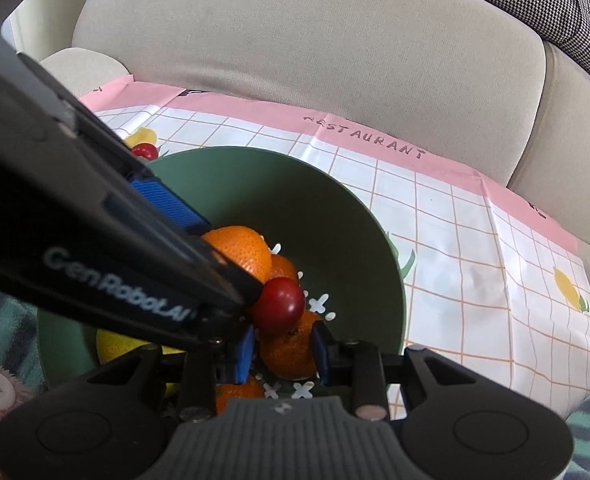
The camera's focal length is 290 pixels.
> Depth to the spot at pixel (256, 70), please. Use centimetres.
42.3
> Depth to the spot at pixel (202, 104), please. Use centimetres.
37.9
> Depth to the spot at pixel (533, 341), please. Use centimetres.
20.9
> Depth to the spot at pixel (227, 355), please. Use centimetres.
9.9
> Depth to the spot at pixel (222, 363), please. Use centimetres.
9.5
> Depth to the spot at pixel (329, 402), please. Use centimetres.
5.5
